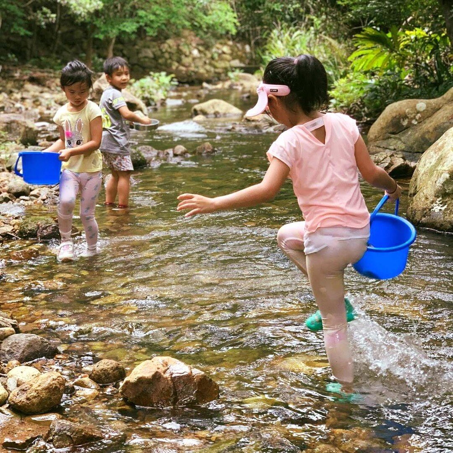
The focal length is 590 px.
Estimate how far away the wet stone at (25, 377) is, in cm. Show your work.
Edge pixels: (6, 388), (38, 370)
Physical size ≈ 16.9 cm
Size in the image = √((38 - 6)² + (388 - 370)²) = 37 px
Distance from the camera = focal length · physical size / size in the image = 590 · 16.9 / 37 = 269.5 cm
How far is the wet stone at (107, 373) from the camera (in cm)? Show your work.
Edge pixels: (89, 374), (125, 374)
Physical size ≈ 17.4 cm
Size in the image = 125 - 89 = 36 px
Distance from the camera = focal length · physical size / size in the image = 590 · 17.4 / 36 = 285.2 cm
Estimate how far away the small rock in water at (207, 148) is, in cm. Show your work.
Edge pixels: (195, 151), (215, 149)
Physical size ≈ 32.9 cm
Size in the image = √((215 - 195)² + (151 - 149)²) = 20 px
Distance from the camera = focal length · physical size / size in the image = 590 · 32.9 / 20 = 970.5 cm
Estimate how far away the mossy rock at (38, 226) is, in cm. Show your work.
Edge pixels: (17, 232), (59, 230)
Physical size ≈ 37.9 cm
Size in the image = √((59 - 17)² + (232 - 230)²) = 42 px
Distance from the camera = focal length · physical size / size in the image = 590 · 37.9 / 42 = 532.4 cm
